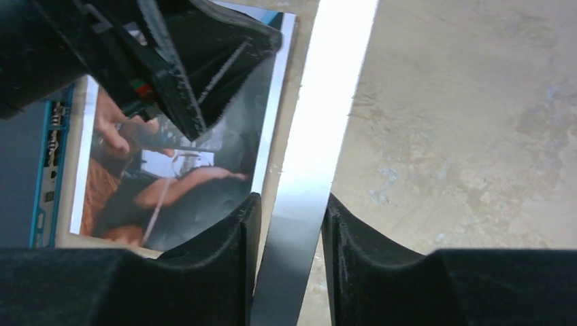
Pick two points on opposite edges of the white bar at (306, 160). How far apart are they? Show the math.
Actual size: about 2.0 cm
Endpoints: (285, 155), (336, 168)
Size in the image = sqrt((336 - 285)^2 + (168 - 155)^2) = 53 px
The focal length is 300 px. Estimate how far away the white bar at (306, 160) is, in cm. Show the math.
Depth = focal length * actual size / size in the image = 300 * 2.0 / 53 = 11.3 cm
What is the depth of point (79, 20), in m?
0.108
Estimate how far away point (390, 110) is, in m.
0.432
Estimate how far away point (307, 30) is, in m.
0.429
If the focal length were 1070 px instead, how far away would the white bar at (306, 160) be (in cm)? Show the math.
Depth = focal length * actual size / size in the image = 1070 * 2.0 / 53 = 40.4 cm
